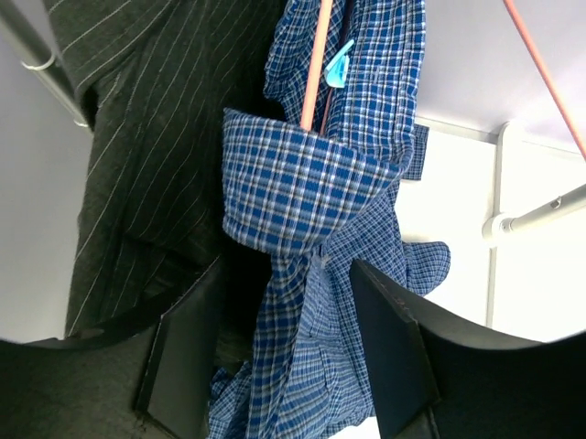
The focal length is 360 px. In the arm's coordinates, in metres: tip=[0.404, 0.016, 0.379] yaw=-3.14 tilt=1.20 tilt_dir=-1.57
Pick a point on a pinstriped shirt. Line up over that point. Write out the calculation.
Pinstriped shirt: pixel (156, 68)
Going straight down, the gripper lands at: (289, 268)
Error right in the image ≈ -0.063 m
Error up in the image ≈ 0.088 m
Image right, in the arm's axes = (cos(yaw), sin(yaw)) = (cos(-3.14), sin(-3.14)) = (-1.000, -0.002)
Image up, in the arm's axes = (-sin(yaw), cos(yaw)) = (0.002, -1.000)
Move = error right × image right + error up × image up = -0.063 × (-1.000, -0.002) + 0.088 × (0.002, -1.000) = (0.063, -0.088) m
Target = tip + move = (0.404, 0.016) + (0.063, -0.088) = (0.467, -0.072) m
Length of the move = √(0.063² + (-0.088)²) = 0.108 m
Lined up already (within 0.02 m)? 0.108 ≥ 0.02, so no
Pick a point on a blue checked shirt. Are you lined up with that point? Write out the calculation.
Blue checked shirt: pixel (309, 197)
Going straight down, the gripper lands at: (289, 268)
Error right in the image ≈ 0.007 m
Error up in the image ≈ 0.020 m
Image right, in the arm's axes = (cos(yaw), sin(yaw)) = (cos(-3.14), sin(-3.14)) = (-1.000, -0.002)
Image up, in the arm's axes = (-sin(yaw), cos(yaw)) = (0.002, -1.000)
Move = error right × image right + error up × image up = 0.007 × (-1.000, -0.002) + 0.020 × (0.002, -1.000) = (-0.007, -0.020) m
Target = tip + move = (0.404, 0.016) + (-0.007, -0.020) = (0.397, -0.004) m
Length of the move = √((-0.007)² + (-0.020)²) = 0.021 m
Lined up (within 0.02 m)? 0.021 ≥ 0.02, so no
